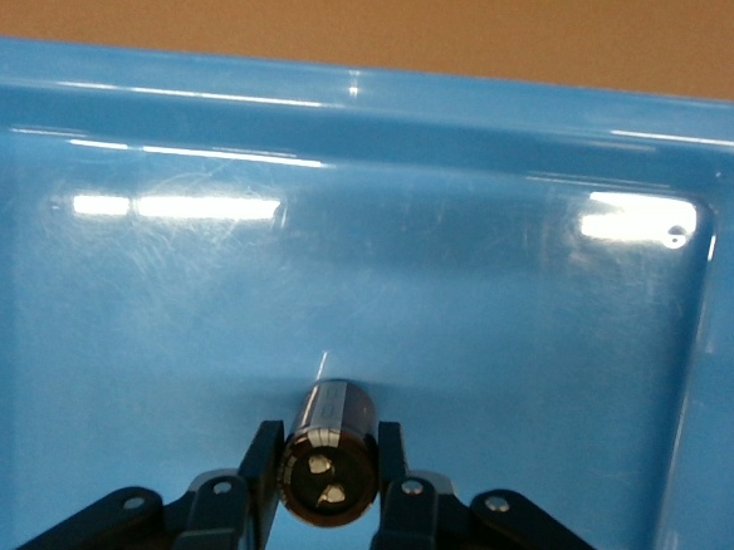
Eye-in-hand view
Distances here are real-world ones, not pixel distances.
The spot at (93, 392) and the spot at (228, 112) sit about 4.7 in from each other.
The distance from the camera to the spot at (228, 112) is 5.8 in.
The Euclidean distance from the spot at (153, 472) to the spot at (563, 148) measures 7.5 in.
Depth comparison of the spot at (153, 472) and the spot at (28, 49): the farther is the spot at (153, 472).
